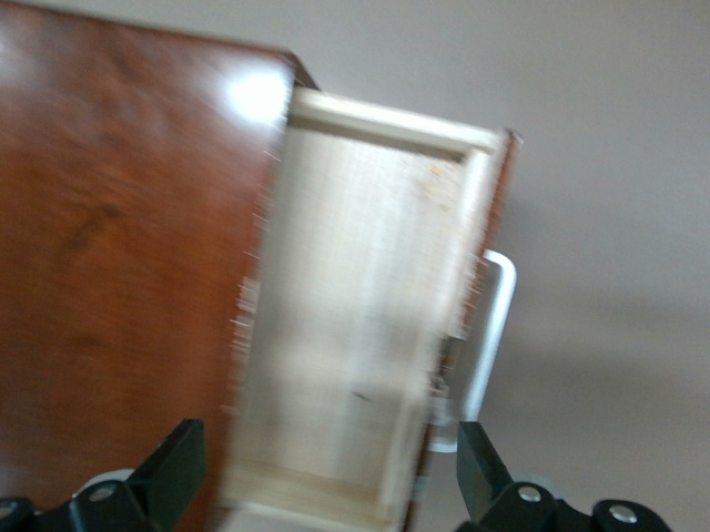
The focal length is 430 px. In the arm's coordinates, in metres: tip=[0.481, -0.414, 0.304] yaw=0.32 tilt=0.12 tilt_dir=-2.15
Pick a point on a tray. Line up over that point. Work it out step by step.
Tray: at (366, 333)
Where the gripper would land: (369, 304)
Gap right in the picture ~ -0.003 m
Gap up in the picture ~ -0.025 m
Picture right, in the arm's axes = (cos(yaw), sin(yaw)) = (cos(0.32), sin(0.32)) = (0.949, 0.315)
Picture up, in the arm's axes = (-sin(yaw), cos(yaw)) = (-0.315, 0.949)
Move = gap right * picture right + gap up * picture up = -0.003 * (0.949, 0.315) + (-0.025) * (-0.315, 0.949) = (0.005, -0.025) m
New position = tip + move = (0.481, -0.414) + (0.005, -0.025) = (0.486, -0.439) m
Distance to move = sqrt(0.005**2 + (-0.025)**2) = 0.025 m
Already lined up (within 0.02 m)? 0.025 >= 0.02, so no
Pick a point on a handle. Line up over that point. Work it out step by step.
Handle: at (487, 333)
Where the gripper would land: (369, 304)
Gap right in the picture ~ 0.093 m
Gap up in the picture ~ -0.017 m
Picture right, in the arm's axes = (cos(yaw), sin(yaw)) = (cos(0.32), sin(0.32)) = (0.949, 0.315)
Picture up, in the arm's axes = (-sin(yaw), cos(yaw)) = (-0.315, 0.949)
Move = gap right * picture right + gap up * picture up = 0.093 * (0.949, 0.315) + (-0.017) * (-0.315, 0.949) = (0.094, 0.013) m
New position = tip + move = (0.481, -0.414) + (0.094, 0.013) = (0.575, -0.401) m
Distance to move = sqrt(0.094**2 + 0.013**2) = 0.095 m
Already lined up (within 0.02 m)? 0.095 >= 0.02, so no
